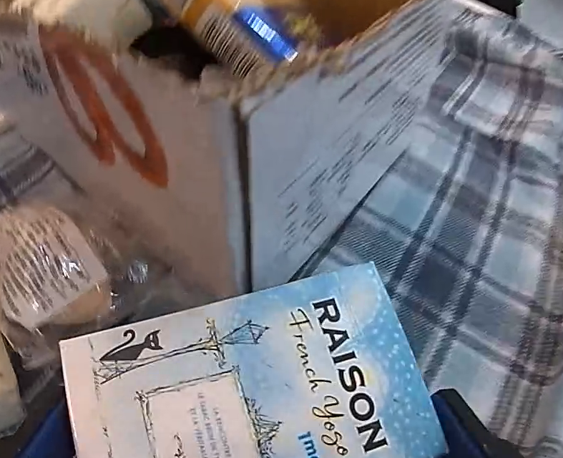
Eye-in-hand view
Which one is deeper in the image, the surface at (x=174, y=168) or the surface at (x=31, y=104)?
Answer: the surface at (x=31, y=104)
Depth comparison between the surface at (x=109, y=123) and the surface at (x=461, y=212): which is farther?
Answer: the surface at (x=461, y=212)
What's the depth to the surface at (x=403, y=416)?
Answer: around 3.7 inches
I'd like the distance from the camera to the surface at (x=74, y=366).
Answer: around 3.6 inches
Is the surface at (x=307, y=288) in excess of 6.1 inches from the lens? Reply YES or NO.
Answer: NO
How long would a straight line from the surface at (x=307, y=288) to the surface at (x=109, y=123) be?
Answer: around 3.0 inches
